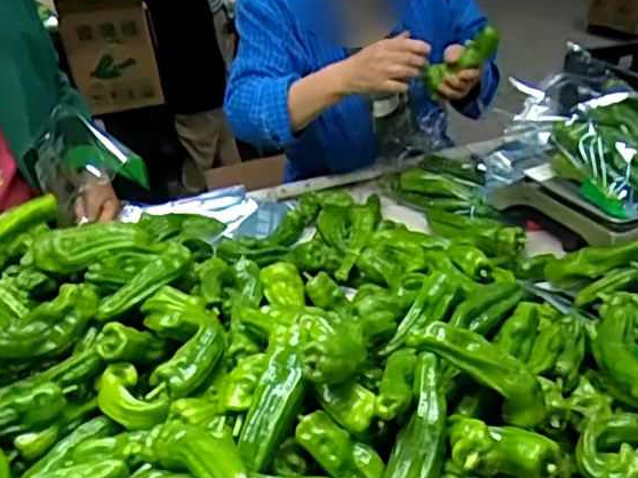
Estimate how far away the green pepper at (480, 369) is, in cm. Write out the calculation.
Endpoints: (427, 324), (544, 417)
True size ≈ 13.3 cm
Size in the image = √((544 − 427)² + (417 − 324)²) = 149 px
Focal length ≈ 660 px
Distance from the camera = focal length × true size / size in the image = 660 × 13.3 / 149 = 58.9 cm
